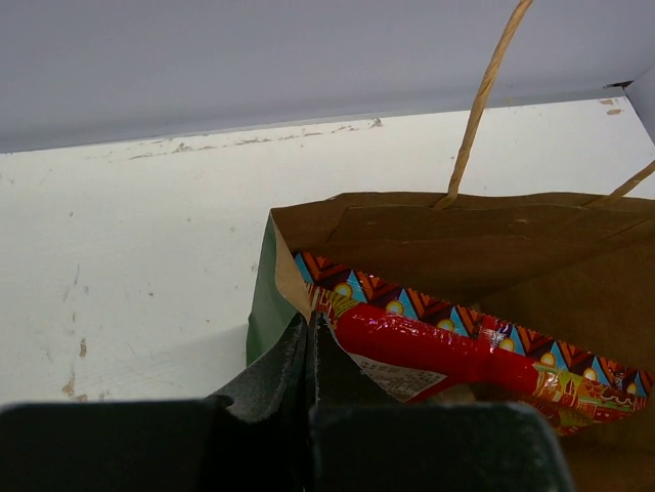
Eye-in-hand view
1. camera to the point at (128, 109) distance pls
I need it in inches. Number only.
15.6
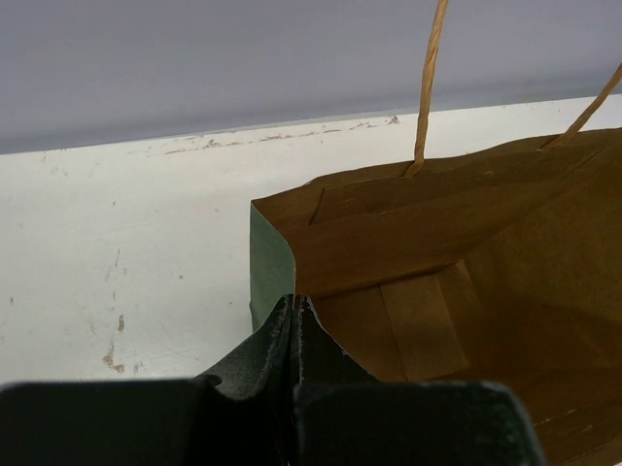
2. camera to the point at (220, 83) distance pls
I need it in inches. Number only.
15.8
